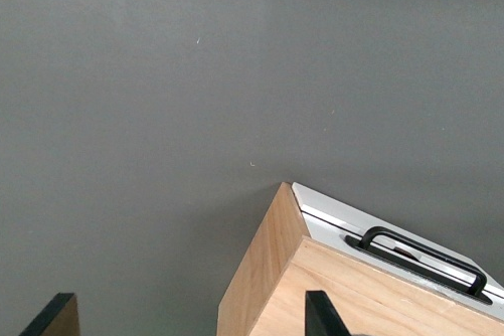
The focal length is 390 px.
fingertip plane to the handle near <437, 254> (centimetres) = 32.7
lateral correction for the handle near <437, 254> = right
